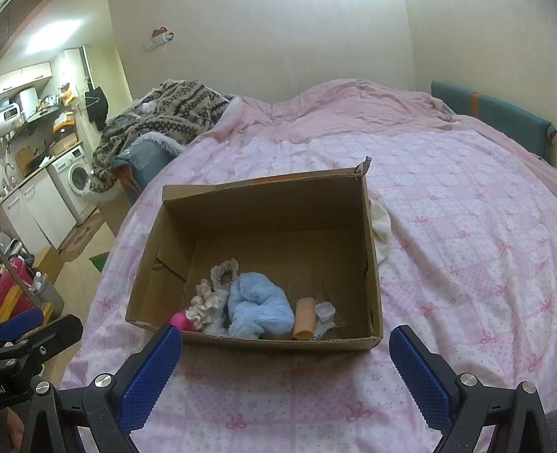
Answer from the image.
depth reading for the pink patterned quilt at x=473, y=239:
336 millimetres
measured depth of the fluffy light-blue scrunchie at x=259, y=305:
282 millimetres
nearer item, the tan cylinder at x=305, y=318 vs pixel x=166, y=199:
The tan cylinder at x=305, y=318
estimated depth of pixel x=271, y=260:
359 millimetres
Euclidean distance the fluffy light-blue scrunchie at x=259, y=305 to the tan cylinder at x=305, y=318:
58 millimetres
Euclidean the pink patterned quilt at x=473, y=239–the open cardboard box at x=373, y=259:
275 millimetres
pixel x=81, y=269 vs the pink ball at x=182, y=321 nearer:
The pink ball at x=182, y=321
